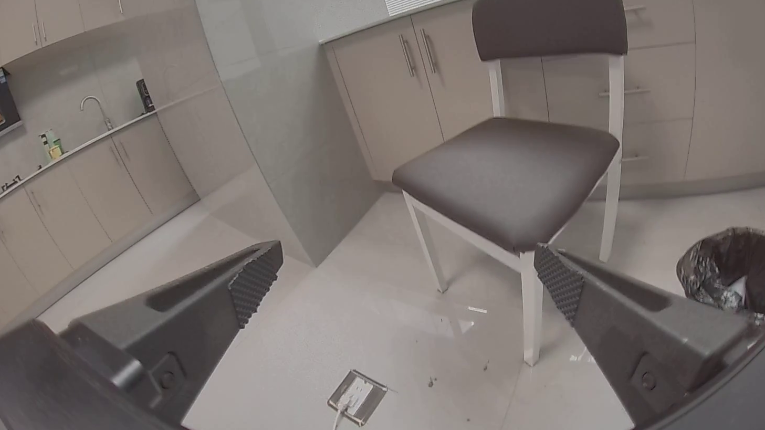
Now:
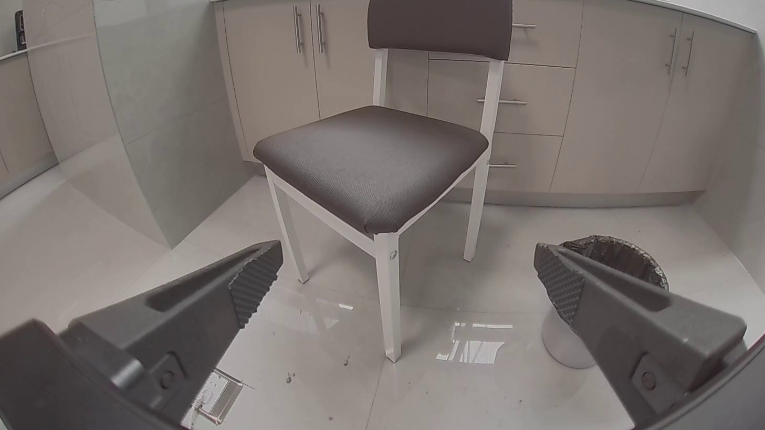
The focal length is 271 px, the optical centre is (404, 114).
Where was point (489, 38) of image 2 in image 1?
[604, 34]
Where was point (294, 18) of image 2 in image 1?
[401, 45]
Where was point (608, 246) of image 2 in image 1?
[745, 238]
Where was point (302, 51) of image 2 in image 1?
[415, 75]
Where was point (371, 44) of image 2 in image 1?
[483, 58]
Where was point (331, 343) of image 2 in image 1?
[470, 349]
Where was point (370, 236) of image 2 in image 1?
[516, 254]
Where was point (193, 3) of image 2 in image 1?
[304, 49]
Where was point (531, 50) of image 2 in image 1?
[645, 32]
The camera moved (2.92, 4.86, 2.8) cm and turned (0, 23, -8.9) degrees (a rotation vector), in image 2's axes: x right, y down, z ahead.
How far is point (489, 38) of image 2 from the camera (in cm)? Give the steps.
Same point in image 1: (604, 34)
Lens distortion: too large to triangulate
Depth ≈ 54.0 cm
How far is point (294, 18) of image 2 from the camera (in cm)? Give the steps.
Same point in image 1: (401, 45)
Lens distortion: too large to triangulate
Depth ≈ 80.6 cm
